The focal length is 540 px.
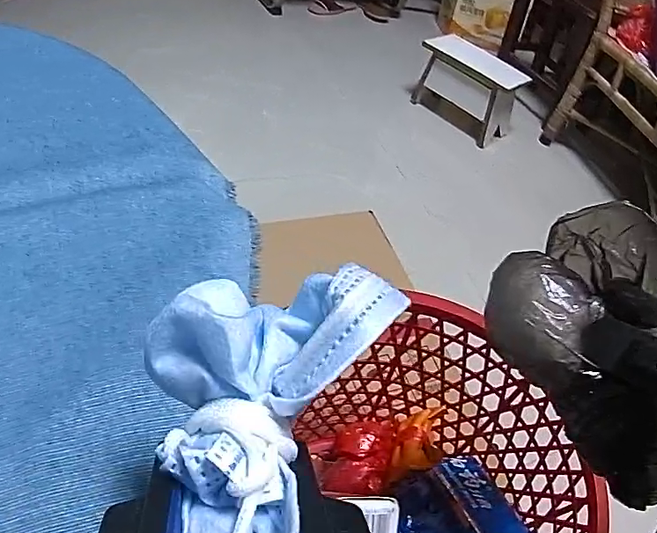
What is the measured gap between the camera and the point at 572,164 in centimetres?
163.6

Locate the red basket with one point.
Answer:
[518,394]

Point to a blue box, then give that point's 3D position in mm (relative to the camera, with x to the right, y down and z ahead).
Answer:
(478, 504), at (99, 143, 304)

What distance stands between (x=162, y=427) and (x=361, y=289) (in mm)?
115

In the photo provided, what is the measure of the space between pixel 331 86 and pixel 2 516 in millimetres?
1635

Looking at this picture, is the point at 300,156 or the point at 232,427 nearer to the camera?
the point at 232,427

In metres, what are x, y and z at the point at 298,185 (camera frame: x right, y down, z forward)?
(-0.069, -0.193, 1.276)

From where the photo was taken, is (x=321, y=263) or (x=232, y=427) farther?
(x=321, y=263)

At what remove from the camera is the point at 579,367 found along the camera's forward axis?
0.631 feet

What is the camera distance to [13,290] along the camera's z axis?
21.8cm

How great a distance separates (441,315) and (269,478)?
265 millimetres

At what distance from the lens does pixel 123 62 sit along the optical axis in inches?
61.93

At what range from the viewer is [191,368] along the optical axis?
0.113 m

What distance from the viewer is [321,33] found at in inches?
75.65

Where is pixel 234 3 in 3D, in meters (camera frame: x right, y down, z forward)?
(-0.341, -1.099, 2.036)

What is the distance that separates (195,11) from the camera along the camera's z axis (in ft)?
6.334

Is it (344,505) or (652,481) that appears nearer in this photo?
(344,505)

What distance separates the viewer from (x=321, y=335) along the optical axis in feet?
0.361

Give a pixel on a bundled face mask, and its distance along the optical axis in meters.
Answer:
(240, 420), 0.100 meters

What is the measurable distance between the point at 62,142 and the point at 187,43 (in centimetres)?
161.5
